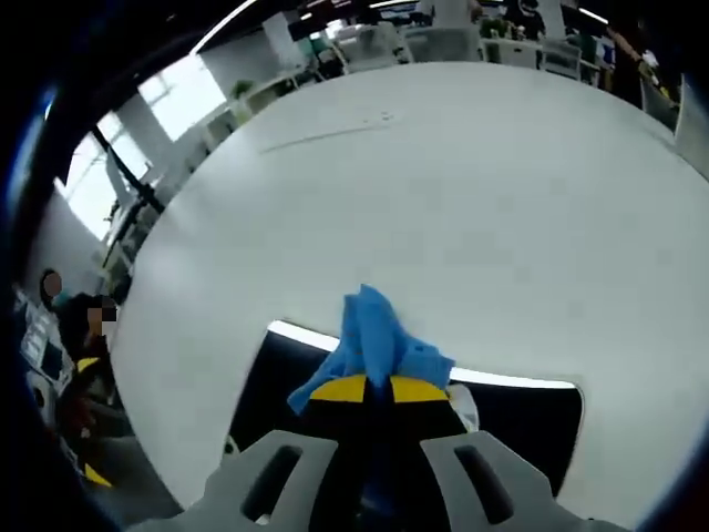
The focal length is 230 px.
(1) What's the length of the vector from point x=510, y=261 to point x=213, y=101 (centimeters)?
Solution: 595 centimeters
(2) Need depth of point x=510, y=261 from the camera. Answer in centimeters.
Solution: 15 centimeters
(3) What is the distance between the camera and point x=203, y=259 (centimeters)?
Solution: 27 centimeters
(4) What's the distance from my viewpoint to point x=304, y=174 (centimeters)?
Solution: 29 centimeters
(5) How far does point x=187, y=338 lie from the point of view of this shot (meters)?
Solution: 0.20 meters
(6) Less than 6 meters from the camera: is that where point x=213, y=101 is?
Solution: yes
